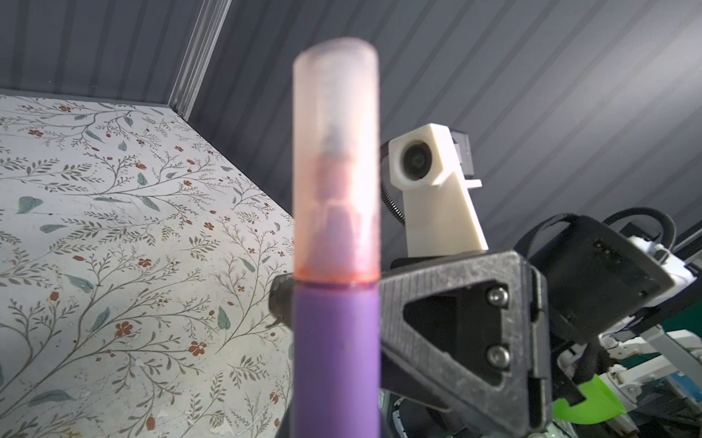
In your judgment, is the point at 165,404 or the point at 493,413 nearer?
the point at 493,413

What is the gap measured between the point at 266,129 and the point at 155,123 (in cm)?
23.1

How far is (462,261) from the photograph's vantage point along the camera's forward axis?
0.372 ft

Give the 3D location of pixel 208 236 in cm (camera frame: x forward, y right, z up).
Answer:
(44.3, -23.1, -2.7)

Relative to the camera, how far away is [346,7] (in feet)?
1.90

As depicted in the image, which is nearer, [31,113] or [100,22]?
[31,113]

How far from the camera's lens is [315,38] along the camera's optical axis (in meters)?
0.61

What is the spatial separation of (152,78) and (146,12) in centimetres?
13.1

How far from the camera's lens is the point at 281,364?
36.3cm

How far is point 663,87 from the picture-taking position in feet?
1.67

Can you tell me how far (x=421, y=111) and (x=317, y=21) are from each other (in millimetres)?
276

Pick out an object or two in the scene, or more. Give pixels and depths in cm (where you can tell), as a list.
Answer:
- purple barrel (335, 370): 4.3 cm
- translucent pinkish pen cap (335, 160)

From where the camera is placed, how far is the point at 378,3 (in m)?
0.56

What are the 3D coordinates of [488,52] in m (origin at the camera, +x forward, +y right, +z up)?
(0.545, 0.245, 0.281)

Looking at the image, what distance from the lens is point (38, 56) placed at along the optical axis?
430 millimetres

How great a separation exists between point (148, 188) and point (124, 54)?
0.30 m

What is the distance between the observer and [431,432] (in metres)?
0.38

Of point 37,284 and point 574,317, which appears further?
point 37,284
